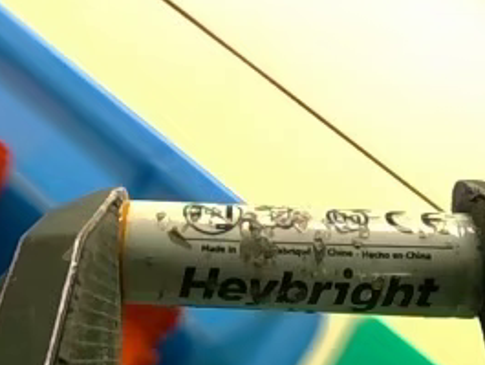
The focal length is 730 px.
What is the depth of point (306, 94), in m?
0.308
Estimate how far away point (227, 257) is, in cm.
9.5
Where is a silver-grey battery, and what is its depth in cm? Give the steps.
Pixel: (295, 261)
Edges: (123, 253), (477, 266)
Apparent size = sqrt((477 - 123)^2 + (266 - 253)^2) = 354 px
Physical size: about 4.6 cm
Distance from the camera = focal length * physical size / apparent size = 730 * 4.6 / 354 = 9.5 cm
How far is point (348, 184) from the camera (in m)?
0.295
